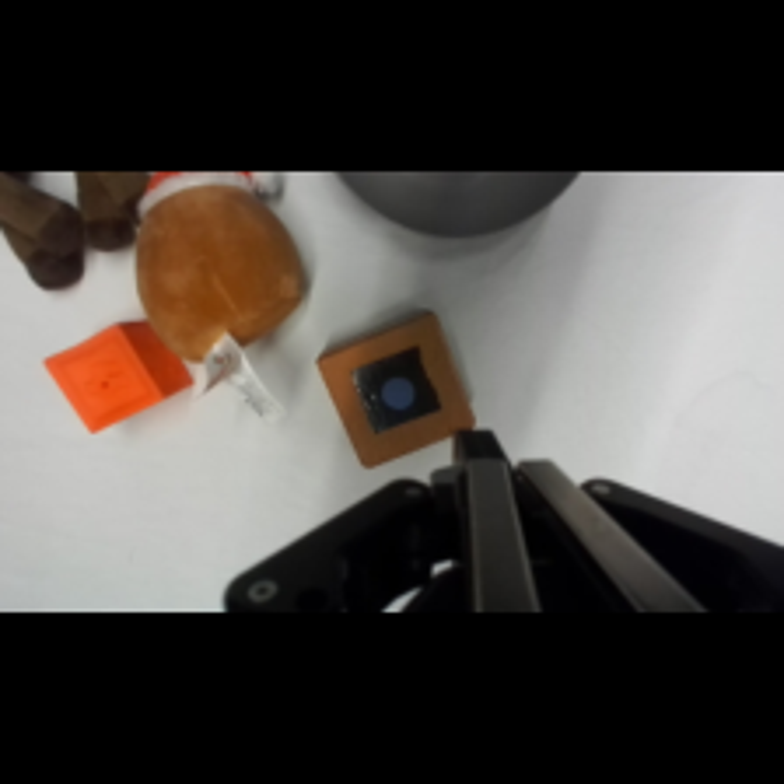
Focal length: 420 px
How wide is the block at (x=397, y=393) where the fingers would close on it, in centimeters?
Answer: 8.4
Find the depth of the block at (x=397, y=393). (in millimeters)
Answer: 298
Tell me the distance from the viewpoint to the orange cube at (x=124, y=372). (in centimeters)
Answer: 27.8
